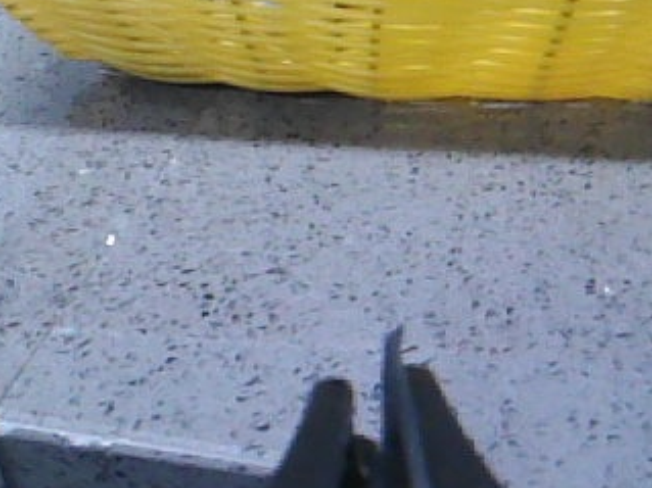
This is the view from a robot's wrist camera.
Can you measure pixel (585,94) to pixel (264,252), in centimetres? roughly 10.6 cm
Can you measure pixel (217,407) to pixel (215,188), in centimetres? roughly 7.5 cm
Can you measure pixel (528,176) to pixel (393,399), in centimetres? roughly 16.1 cm
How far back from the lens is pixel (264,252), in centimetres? roughly 23.9 cm
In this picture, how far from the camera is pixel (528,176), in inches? roughly 10.1 in
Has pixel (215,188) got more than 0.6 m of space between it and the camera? nope
